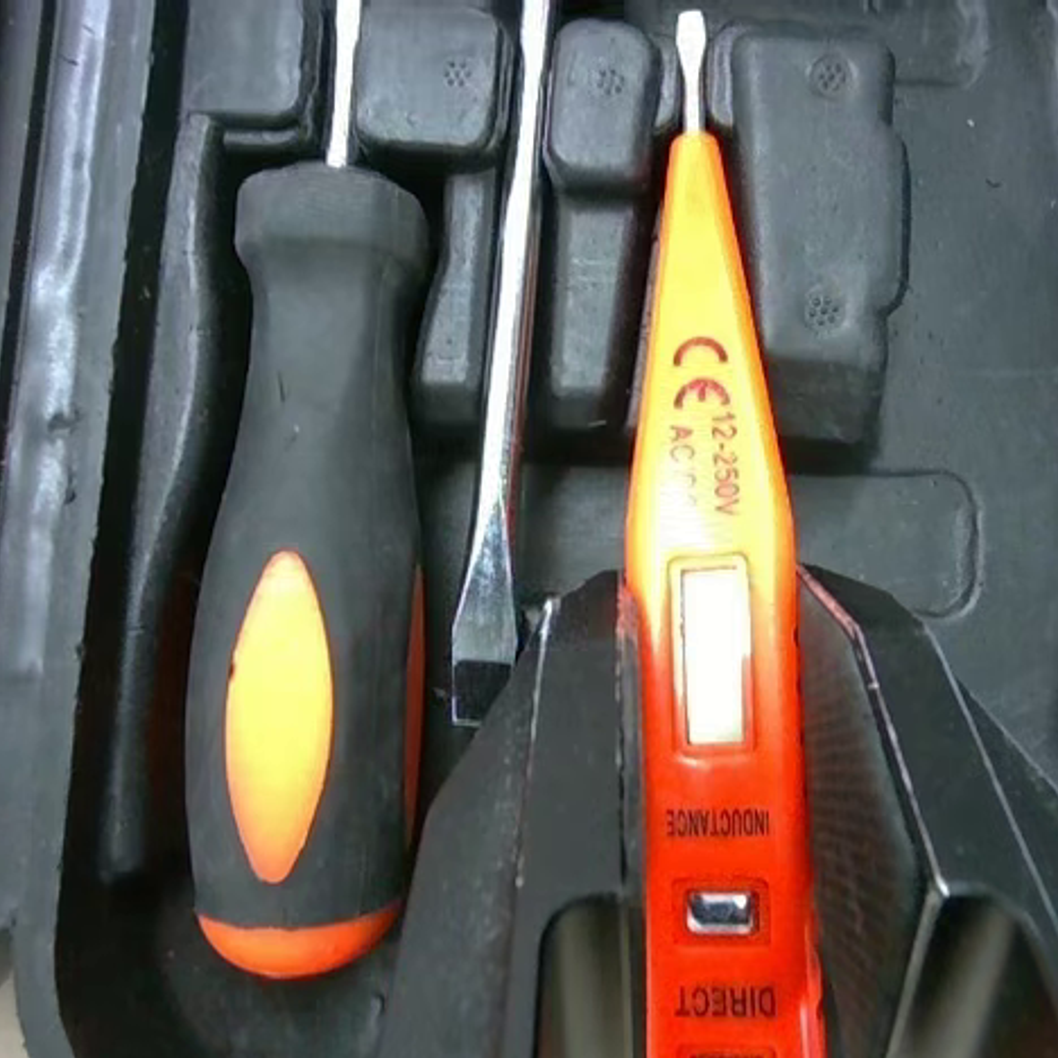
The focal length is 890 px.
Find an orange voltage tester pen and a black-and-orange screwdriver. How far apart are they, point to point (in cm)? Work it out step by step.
Orange voltage tester pen: pixel (710, 453), depth ≈ 9.3 cm
Black-and-orange screwdriver: pixel (301, 656), depth ≈ 8.8 cm
Offset across the image ≈ 4.6 cm
Depth offset = 9.3 - 8.8 = 0.5 cm
Straight-line distance = √(offset across the image² + depth offset²) = √(4.6² + 0.5²) = 4.6 cm
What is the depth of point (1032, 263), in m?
0.116
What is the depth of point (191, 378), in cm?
9.6
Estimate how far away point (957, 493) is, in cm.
11.5
